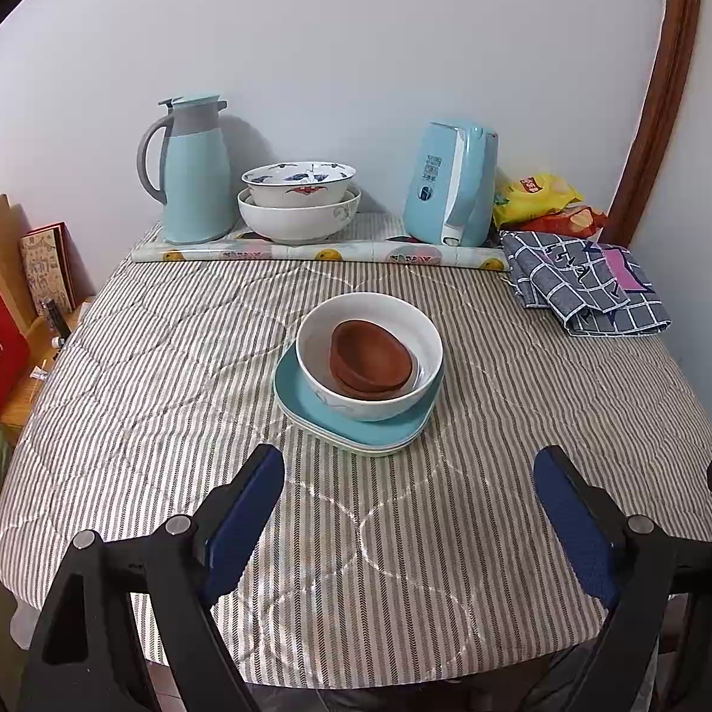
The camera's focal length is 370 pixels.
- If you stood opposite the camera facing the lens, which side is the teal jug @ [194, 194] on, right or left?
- right
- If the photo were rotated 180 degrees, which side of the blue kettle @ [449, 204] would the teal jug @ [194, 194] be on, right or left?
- right
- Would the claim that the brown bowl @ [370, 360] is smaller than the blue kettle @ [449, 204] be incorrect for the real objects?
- no
